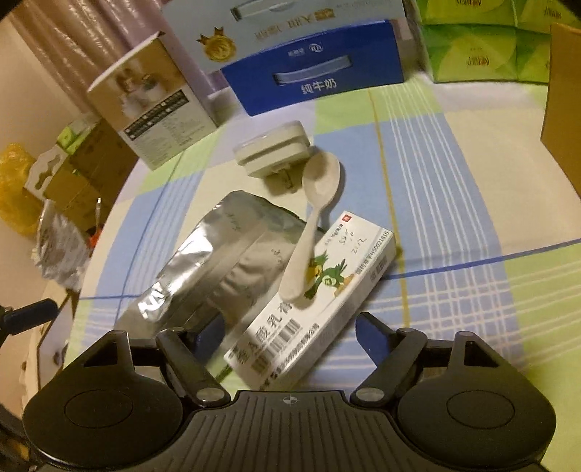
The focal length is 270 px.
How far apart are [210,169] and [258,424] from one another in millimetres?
314

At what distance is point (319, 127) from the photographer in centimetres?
27.5

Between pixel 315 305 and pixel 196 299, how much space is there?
0.070 metres

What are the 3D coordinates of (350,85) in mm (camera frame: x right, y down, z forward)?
(77, -207, 289)

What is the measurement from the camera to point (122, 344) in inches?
2.75

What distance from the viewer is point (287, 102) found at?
1.066 ft

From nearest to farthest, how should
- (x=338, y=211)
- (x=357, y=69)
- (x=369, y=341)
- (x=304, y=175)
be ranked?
(x=369, y=341) → (x=338, y=211) → (x=304, y=175) → (x=357, y=69)

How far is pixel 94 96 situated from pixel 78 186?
71.7cm

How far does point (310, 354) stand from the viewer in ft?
0.474

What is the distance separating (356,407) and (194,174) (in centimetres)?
33.1

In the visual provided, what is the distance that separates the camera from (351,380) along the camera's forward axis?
0.142 m

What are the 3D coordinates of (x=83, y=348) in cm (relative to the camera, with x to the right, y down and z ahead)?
(-25.4, 12.0, 24.8)

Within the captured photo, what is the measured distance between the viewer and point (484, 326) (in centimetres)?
12.5

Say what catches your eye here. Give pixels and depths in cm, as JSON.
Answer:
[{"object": "cream plastic spoon", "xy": [312, 225], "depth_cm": 18.3}, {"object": "cream plug adapter", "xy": [270, 150], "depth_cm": 20.6}, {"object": "white medicine box", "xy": [316, 301], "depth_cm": 15.0}]

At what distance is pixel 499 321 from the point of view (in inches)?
4.77

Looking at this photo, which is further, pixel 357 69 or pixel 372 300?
pixel 357 69

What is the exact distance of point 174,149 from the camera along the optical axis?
371 millimetres

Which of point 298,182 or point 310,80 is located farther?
point 310,80
